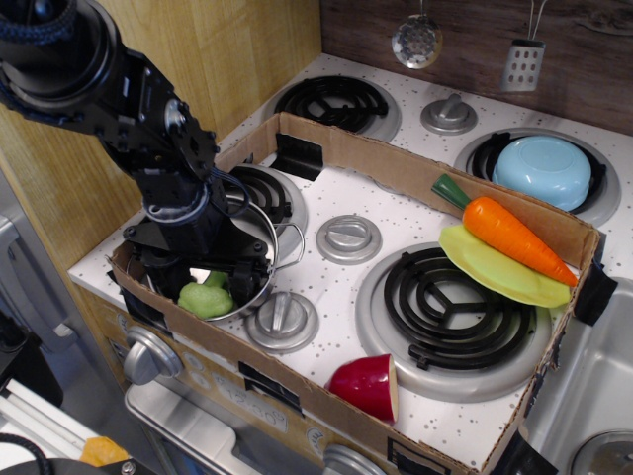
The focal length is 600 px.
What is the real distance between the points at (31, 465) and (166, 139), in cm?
16.8
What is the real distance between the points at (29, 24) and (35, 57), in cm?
1.5
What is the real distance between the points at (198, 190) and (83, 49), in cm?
14.3
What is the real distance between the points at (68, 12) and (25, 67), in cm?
2.7
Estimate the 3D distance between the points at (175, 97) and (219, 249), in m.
0.11
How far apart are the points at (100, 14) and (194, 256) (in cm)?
18.3
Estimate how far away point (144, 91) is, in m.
0.28
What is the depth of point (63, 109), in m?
0.24
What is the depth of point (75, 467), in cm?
27.2
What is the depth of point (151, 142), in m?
0.30
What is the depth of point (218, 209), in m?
0.40
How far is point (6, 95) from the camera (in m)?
0.26
